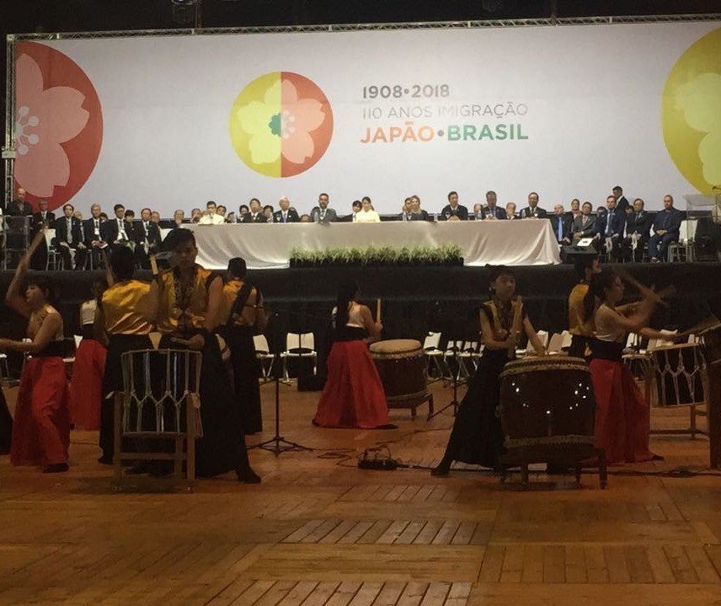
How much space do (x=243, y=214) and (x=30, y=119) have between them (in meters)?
4.69

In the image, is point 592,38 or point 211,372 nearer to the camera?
point 211,372

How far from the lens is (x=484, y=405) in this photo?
761 cm

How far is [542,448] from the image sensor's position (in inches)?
281

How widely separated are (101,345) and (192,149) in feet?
34.5

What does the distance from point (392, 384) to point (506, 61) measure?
32.6 feet

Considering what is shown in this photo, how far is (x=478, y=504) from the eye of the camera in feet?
21.4

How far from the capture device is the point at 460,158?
786 inches

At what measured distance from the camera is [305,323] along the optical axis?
56.9ft

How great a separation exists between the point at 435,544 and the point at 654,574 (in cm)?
107

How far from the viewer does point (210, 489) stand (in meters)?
7.12

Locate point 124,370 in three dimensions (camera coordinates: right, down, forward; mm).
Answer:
(-1439, 410, 7094)

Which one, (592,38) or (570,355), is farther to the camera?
(592,38)

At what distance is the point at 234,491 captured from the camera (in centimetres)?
700

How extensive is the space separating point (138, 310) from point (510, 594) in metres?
4.09

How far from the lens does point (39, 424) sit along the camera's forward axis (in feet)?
26.6

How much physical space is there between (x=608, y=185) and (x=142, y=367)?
13773mm

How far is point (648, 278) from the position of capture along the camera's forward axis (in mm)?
16797

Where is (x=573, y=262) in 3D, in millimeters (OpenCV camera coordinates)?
(3095, -588, 16953)

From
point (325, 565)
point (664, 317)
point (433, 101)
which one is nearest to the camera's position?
point (325, 565)

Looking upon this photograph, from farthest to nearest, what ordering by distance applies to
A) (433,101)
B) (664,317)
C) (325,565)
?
1. (433,101)
2. (664,317)
3. (325,565)

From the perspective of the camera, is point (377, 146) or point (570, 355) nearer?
point (570, 355)

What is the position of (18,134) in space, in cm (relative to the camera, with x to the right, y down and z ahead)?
(-612, -302, 2089)
